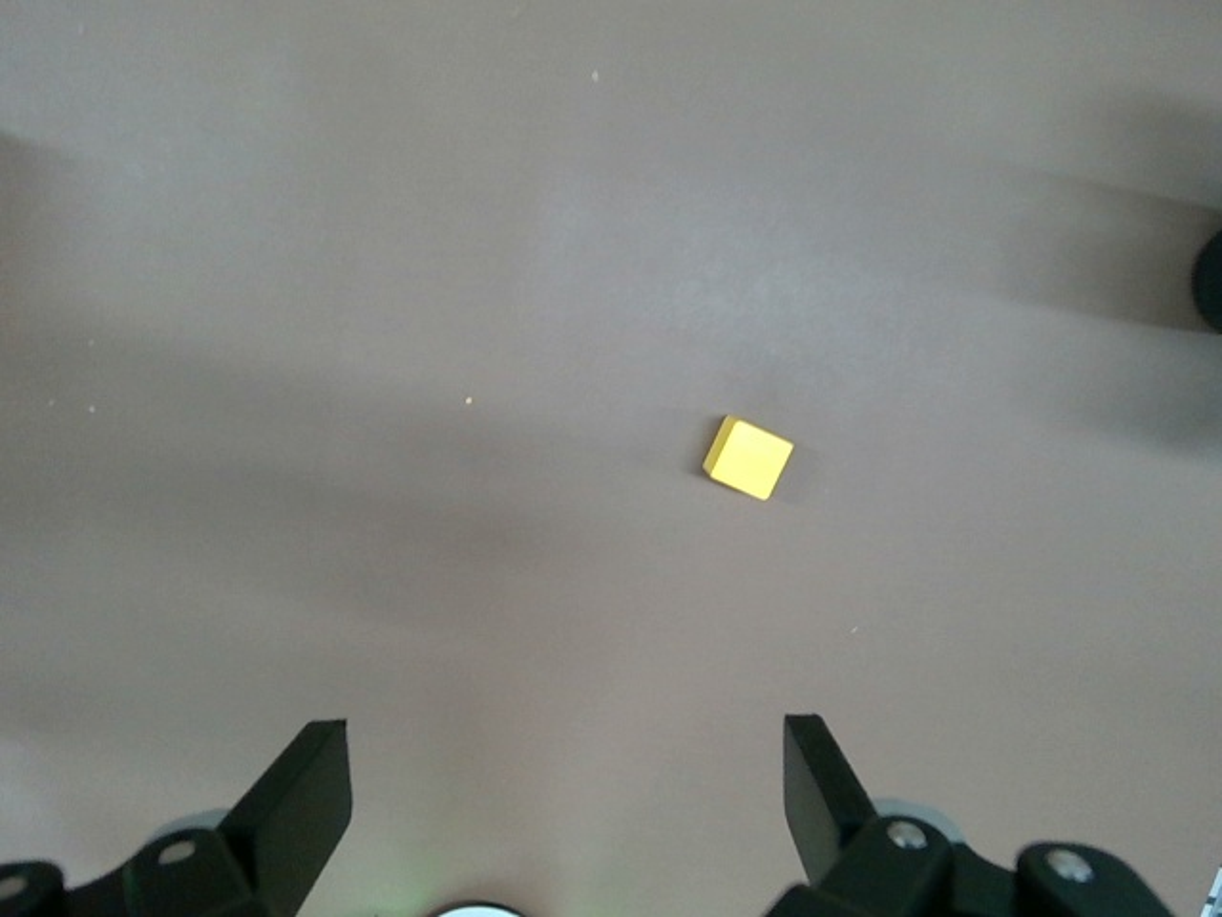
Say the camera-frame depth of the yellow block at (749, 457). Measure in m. 0.588 m
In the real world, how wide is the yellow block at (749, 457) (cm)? 5.8 cm
